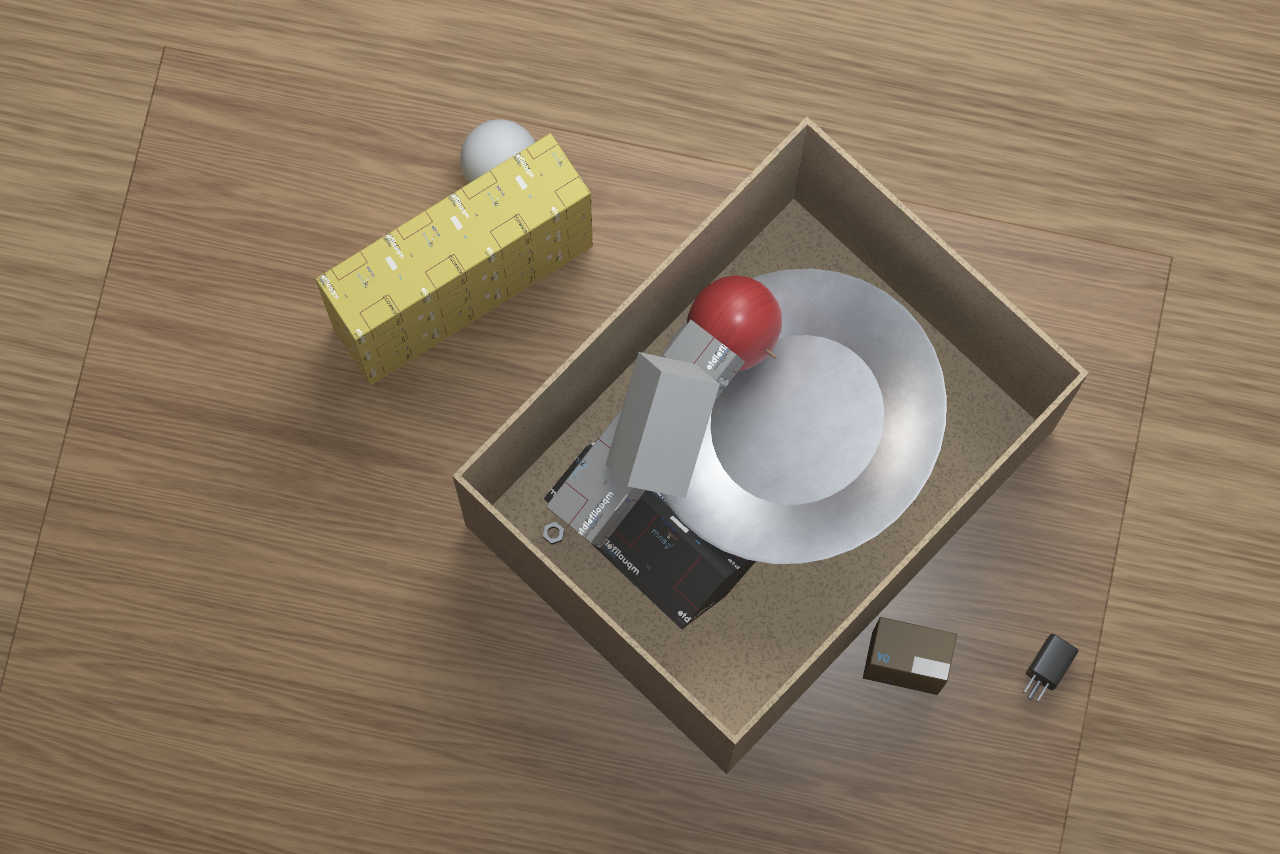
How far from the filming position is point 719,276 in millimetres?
2846

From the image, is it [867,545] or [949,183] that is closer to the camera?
[867,545]

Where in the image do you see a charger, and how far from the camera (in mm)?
[1050, 664], 2748 mm

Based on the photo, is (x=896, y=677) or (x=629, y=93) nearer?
(x=896, y=677)

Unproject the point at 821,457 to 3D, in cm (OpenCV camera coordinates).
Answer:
(14.6, 2.5, 270.3)

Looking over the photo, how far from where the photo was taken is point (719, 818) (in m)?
2.755

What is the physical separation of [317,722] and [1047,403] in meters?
0.655

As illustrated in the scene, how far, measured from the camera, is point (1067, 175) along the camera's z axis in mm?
3742

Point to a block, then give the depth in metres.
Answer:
[662, 425], 2.584 metres

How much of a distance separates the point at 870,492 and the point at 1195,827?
3.523 feet

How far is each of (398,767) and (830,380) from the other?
0.477 metres

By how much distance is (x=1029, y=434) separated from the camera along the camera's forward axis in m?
2.598

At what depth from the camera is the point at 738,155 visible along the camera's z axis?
12.287 ft

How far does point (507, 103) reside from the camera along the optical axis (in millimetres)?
3756

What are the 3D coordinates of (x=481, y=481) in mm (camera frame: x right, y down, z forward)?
(-126, 43, 2679)

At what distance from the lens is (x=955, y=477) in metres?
2.812

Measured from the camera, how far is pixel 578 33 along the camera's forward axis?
3773 millimetres

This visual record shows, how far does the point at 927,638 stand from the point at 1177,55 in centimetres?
128.0
